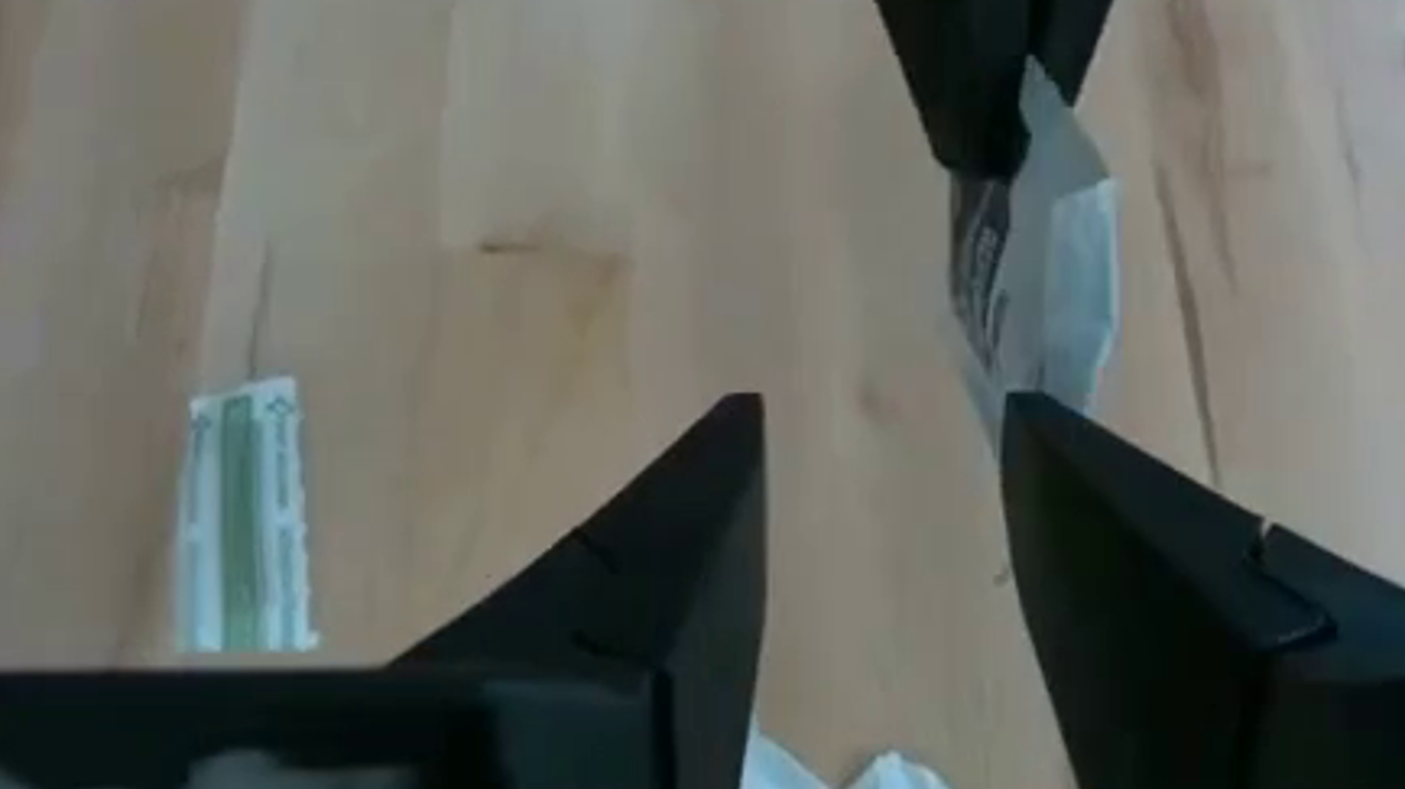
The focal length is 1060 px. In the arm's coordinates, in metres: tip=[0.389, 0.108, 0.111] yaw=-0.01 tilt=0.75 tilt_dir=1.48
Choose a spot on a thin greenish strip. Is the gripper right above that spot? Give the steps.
Thin greenish strip: at (238, 420)
Going straight down, the gripper lands at: (814, 576)
Gap right in the picture: about -0.118 m
Gap up in the picture: about 0.028 m
Picture right, in the arm's axes = (cos(yaw), sin(yaw)) = (cos(-0.01), sin(-0.01)) = (1.000, -0.010)
Picture up, in the arm's axes = (-sin(yaw), cos(yaw)) = (0.010, 1.000)
Move = gap right * picture right + gap up * picture up = -0.118 * (1.000, -0.010) + 0.028 * (0.010, 1.000) = (-0.118, 0.029) m
New position = tip + move = (0.389, 0.108) + (-0.118, 0.029) = (0.271, 0.137) m
Length of the move = sqrt((-0.118)^2 + 0.029^2) = 0.122 m
Lined up (within 0.02 m)? 0.122 >= 0.02, so no
